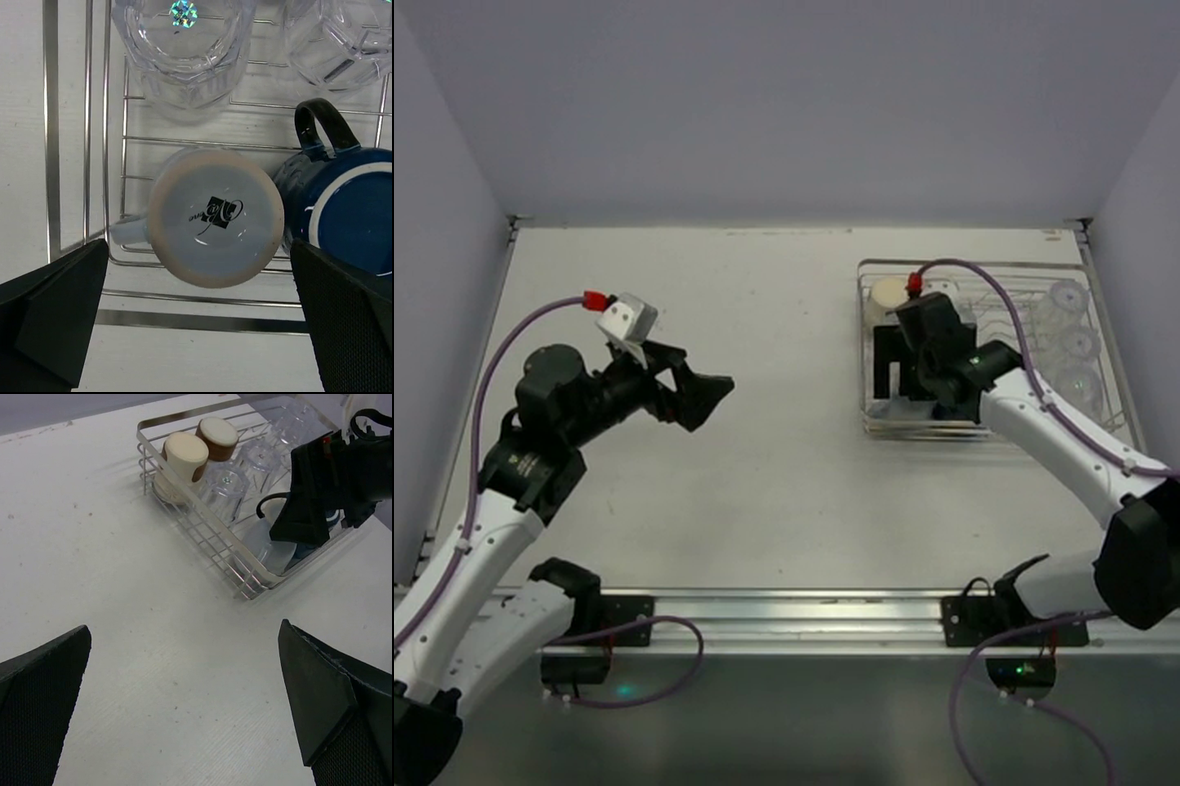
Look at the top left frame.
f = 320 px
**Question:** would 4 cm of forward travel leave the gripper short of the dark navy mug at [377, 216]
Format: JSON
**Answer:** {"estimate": false}

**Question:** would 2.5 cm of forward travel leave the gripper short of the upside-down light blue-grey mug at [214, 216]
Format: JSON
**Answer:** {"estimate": false}

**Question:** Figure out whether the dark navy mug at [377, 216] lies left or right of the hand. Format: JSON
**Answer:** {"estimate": "right"}

